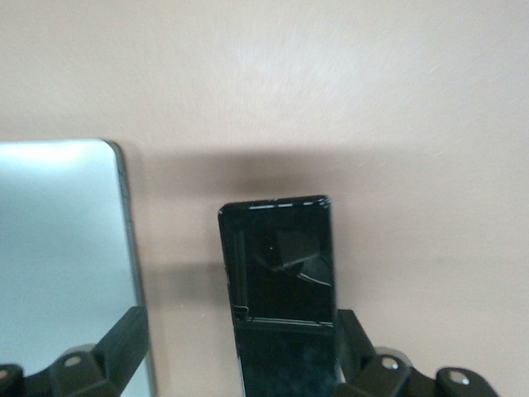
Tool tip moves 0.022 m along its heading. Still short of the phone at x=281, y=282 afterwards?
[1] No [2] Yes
2
